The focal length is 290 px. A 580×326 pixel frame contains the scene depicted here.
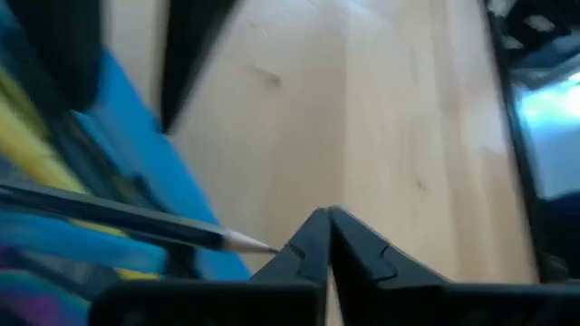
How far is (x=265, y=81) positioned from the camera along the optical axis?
0.558ft

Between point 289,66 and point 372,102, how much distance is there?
0.211ft

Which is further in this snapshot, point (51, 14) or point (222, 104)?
point (222, 104)

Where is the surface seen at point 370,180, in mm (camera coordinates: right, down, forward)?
(49, 9, 184)

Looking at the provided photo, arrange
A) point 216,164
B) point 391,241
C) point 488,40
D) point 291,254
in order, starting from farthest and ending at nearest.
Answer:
point 488,40
point 391,241
point 216,164
point 291,254

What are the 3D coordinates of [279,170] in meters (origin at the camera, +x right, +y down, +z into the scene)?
(-0.007, 0.003, 0.159)

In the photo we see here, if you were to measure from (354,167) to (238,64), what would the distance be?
91 millimetres

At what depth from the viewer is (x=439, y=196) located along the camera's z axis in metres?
0.208

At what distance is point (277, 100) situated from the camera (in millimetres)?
170

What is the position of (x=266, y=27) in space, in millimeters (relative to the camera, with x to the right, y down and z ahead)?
(-16, -86, 181)

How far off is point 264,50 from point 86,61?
103 millimetres

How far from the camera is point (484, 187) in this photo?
0.235 m

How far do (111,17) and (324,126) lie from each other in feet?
0.405

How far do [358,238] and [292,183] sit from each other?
87mm

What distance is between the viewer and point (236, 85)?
161 mm

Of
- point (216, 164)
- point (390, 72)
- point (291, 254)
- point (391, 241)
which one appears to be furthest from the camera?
point (390, 72)

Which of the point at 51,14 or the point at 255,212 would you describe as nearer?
the point at 51,14

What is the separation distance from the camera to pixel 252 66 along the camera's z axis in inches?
6.65

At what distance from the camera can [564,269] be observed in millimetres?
229

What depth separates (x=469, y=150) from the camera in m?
0.239

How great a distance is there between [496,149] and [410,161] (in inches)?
4.40

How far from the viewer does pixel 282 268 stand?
6.1 centimetres

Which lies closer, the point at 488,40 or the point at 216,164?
the point at 216,164
